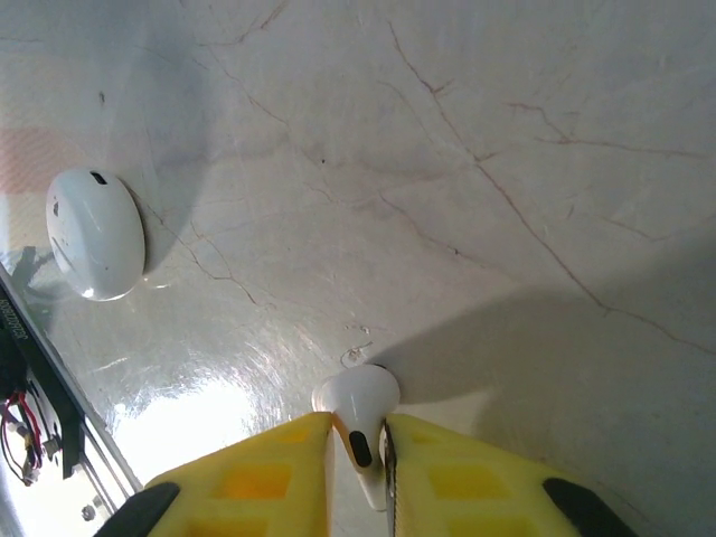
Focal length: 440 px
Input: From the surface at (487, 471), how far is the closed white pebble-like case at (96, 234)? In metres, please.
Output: 0.139 metres
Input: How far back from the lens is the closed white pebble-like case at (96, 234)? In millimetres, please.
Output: 146 millimetres
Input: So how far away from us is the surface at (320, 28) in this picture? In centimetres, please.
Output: 9.1 centimetres
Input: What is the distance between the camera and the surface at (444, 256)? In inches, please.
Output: 3.3 inches
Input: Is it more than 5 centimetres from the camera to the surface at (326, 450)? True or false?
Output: true
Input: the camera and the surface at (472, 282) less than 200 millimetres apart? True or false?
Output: true
